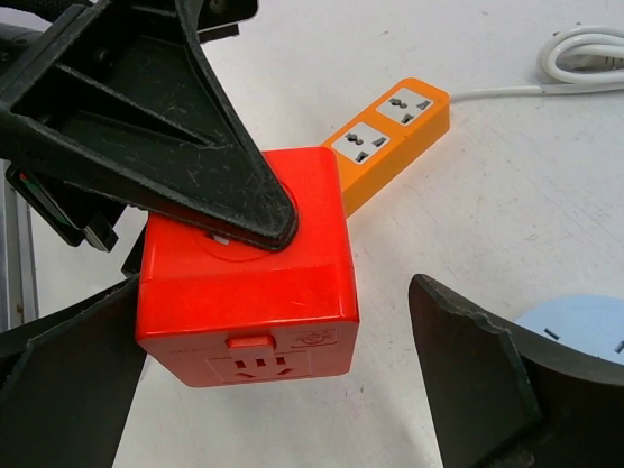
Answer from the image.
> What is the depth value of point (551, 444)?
7 centimeters.
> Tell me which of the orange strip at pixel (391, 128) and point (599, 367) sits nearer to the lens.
Point (599, 367).
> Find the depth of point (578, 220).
30 centimeters.
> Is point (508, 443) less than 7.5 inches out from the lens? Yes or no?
Yes.
